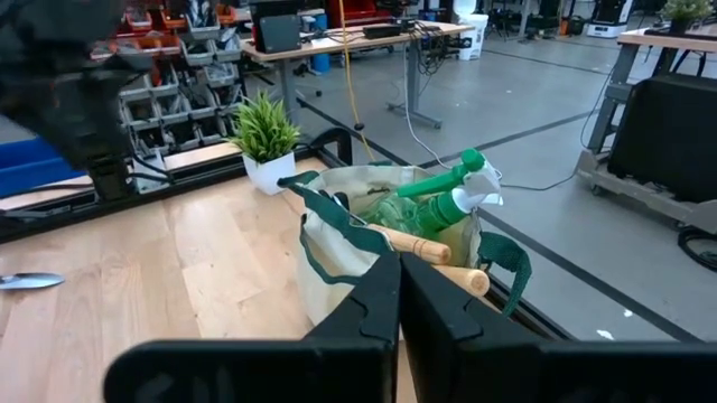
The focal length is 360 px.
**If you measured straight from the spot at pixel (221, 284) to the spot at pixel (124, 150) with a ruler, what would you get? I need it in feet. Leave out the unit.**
1.0

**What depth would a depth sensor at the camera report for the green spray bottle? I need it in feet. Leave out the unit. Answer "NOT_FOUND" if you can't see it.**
1.1

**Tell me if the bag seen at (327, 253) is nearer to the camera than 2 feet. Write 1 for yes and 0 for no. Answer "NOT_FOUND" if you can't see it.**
1

